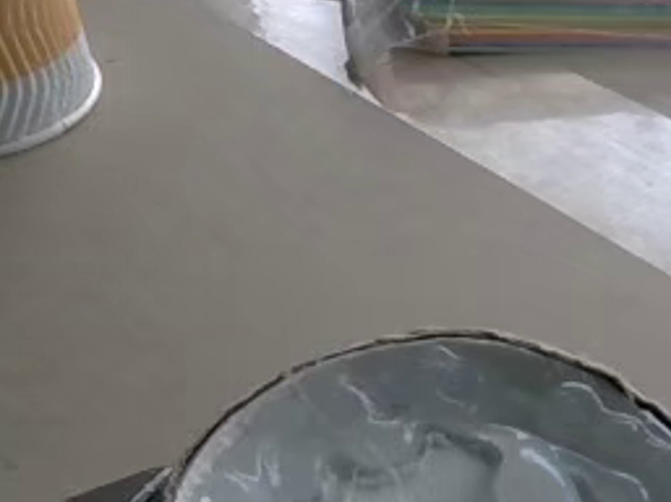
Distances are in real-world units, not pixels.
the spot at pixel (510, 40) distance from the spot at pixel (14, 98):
14 cm.
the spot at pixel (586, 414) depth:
9 cm.
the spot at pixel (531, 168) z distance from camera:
28 cm.
